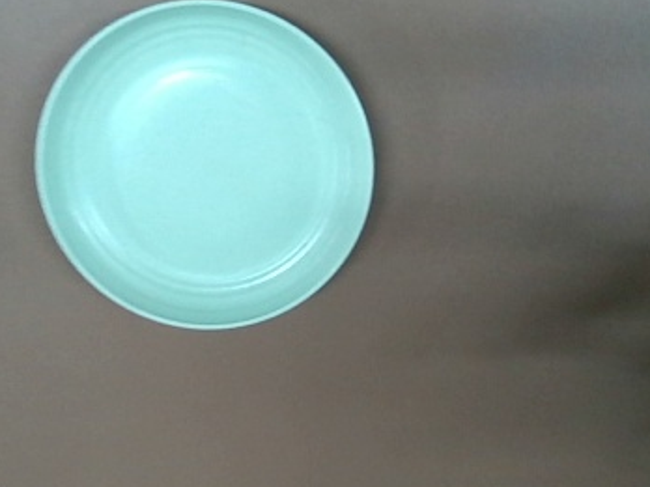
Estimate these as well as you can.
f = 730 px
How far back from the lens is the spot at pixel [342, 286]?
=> 480 mm.
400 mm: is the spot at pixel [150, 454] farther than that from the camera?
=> Yes.
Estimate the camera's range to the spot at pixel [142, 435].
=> 506 mm.
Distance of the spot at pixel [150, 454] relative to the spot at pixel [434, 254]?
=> 247 mm.
